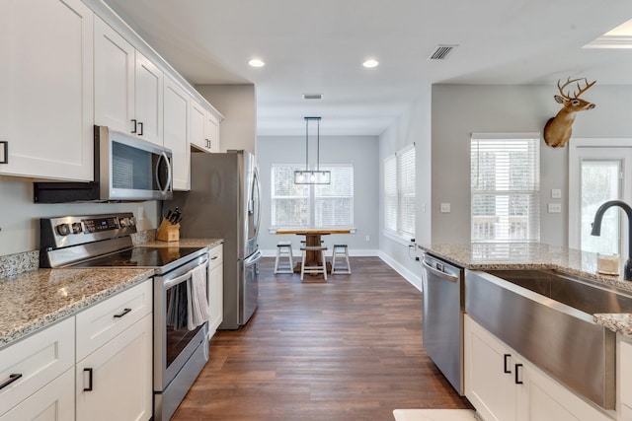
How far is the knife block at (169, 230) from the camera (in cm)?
282.8
